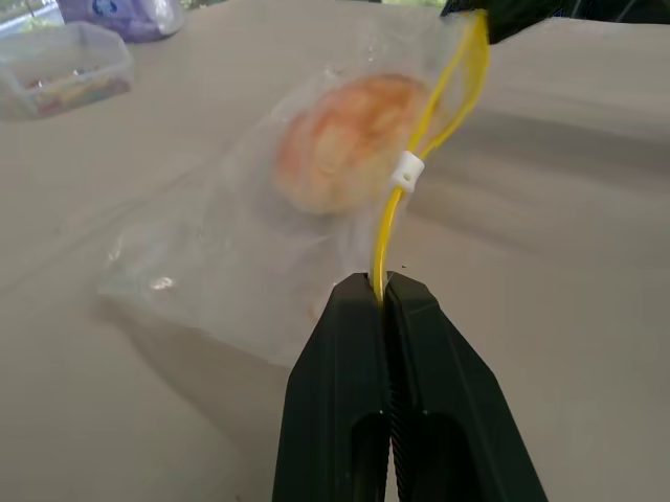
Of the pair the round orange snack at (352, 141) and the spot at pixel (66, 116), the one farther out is the spot at pixel (66, 116).
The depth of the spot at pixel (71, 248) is 189 millimeters.
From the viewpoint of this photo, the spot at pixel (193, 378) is 143 millimeters away.
